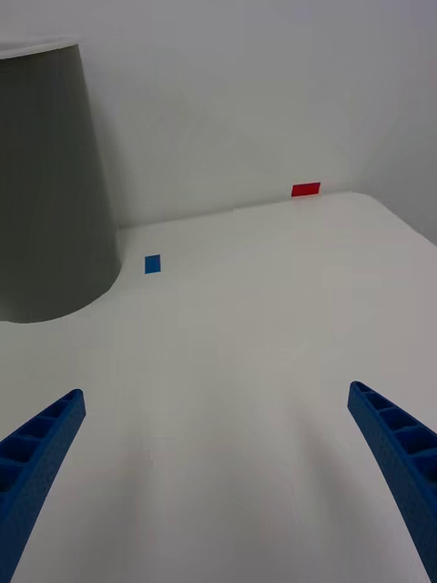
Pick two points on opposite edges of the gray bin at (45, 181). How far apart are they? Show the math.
Physical size ≈ 24.5 cm
Edges: (60, 41), (60, 316)
Size in the image = 316 - 41 = 275 px
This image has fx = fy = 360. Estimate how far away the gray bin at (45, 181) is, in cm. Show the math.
Distance from the camera = focal length · physical size / size in the image = 360 · 24.5 / 275 = 32.1 cm
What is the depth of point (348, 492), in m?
0.223
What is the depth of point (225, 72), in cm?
42.8
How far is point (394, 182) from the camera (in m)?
0.571
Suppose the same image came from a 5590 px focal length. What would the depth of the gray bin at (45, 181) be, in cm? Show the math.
Distance from the camera = focal length · physical size / size in the image = 5590 · 24.5 / 275 = 498.0 cm
